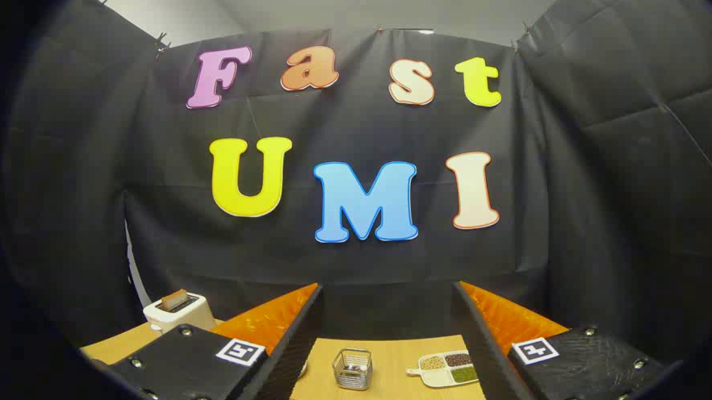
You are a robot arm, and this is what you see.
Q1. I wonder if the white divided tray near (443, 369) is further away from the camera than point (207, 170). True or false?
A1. False.

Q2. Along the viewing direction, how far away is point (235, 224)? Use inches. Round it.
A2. 34 in.

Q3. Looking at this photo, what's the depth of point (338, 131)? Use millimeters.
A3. 873 mm.

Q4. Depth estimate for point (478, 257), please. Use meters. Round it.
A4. 0.79 m.

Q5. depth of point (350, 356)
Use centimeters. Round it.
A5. 54 cm.

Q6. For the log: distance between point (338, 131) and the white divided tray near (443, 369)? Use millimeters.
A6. 881 mm.

